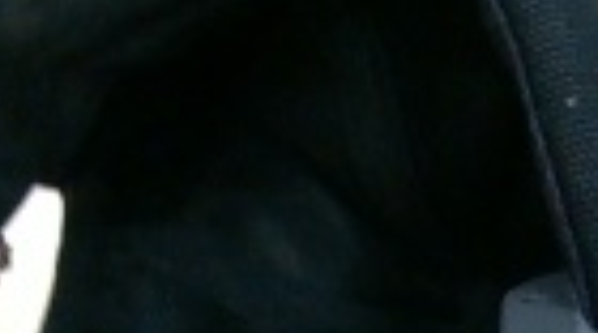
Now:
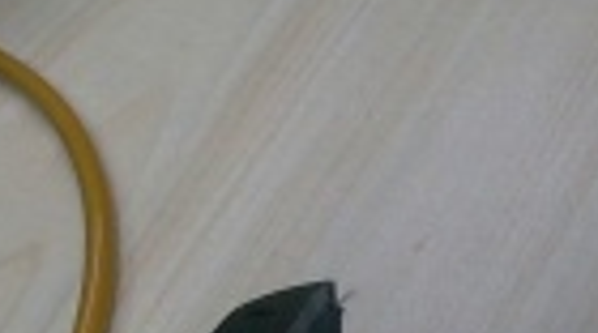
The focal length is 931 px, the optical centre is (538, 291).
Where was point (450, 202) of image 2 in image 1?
out of view
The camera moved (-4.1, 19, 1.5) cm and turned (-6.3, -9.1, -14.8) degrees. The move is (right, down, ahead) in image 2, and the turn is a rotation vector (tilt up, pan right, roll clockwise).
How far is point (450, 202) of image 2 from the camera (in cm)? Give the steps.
Same point in image 1: out of view, so can't triangulate
Depth by eye ≈ 17.3 cm
